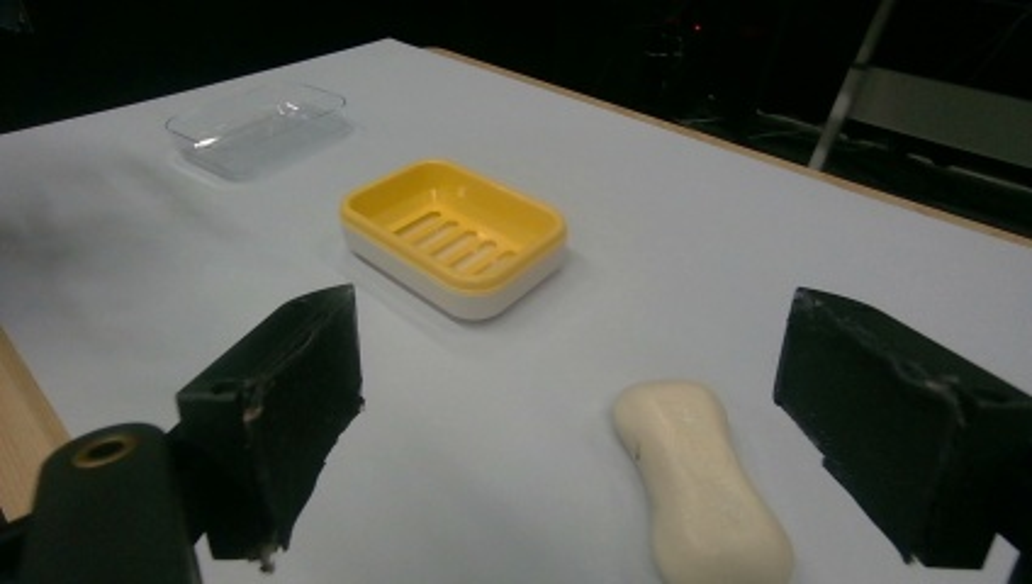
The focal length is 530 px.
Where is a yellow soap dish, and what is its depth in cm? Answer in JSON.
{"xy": [453, 234], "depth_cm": 35.1}
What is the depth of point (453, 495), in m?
0.226
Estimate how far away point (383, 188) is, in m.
0.350
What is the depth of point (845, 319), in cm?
7.7
